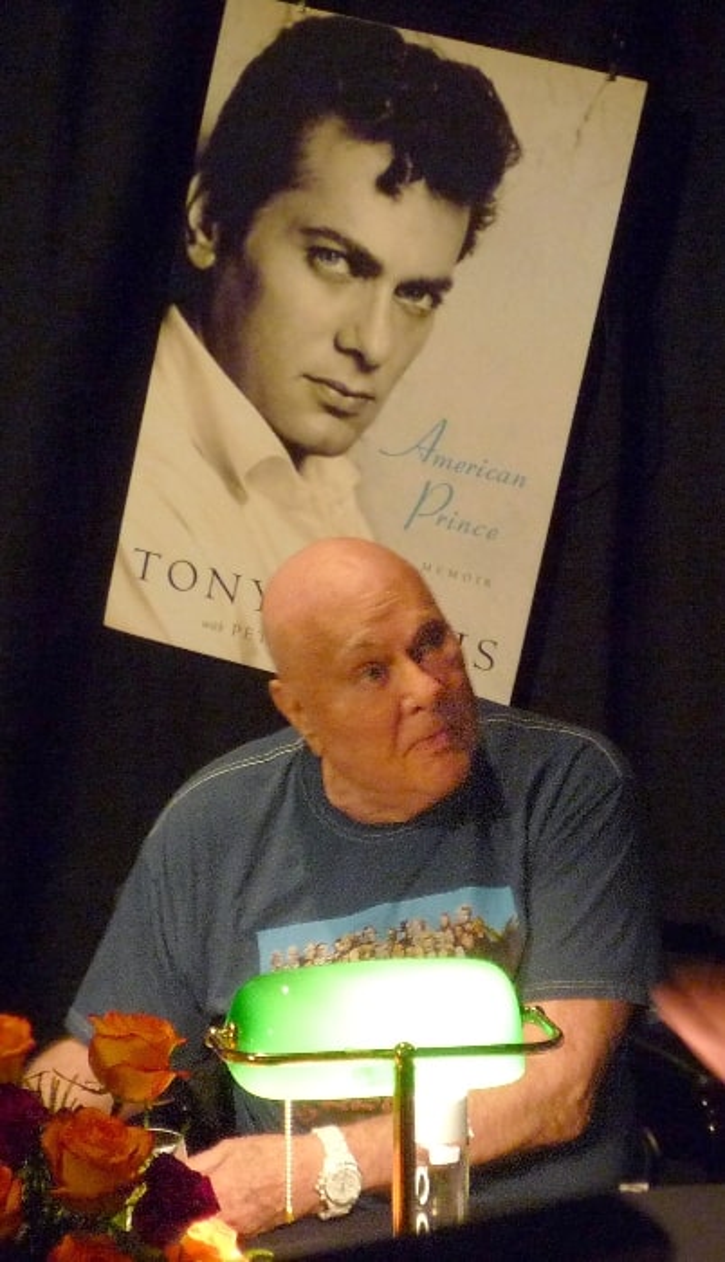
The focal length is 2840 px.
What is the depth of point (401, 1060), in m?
2.95
